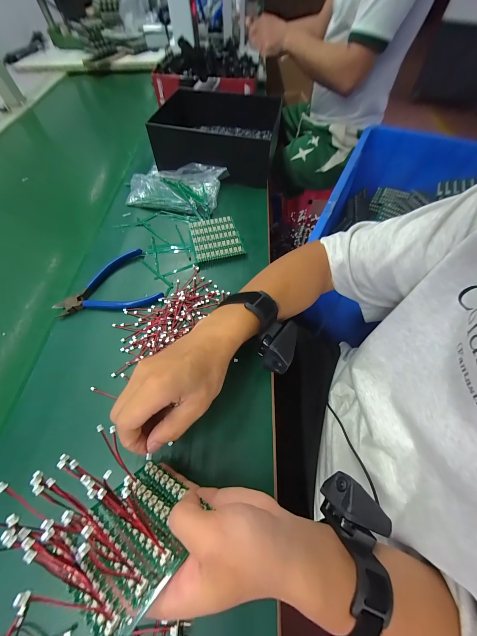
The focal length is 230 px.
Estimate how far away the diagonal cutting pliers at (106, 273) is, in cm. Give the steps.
Opposite edges: (53, 307), (163, 293)
Real size across the line of sight ≈ 16.6 cm
Size in pixels = sqrt((163 - 53)^2 + (307 - 293)^2) = 111 px
Distance from the camera = focal length * real size / size in pixels = 230 * 16.6 / 111 = 34.4 cm
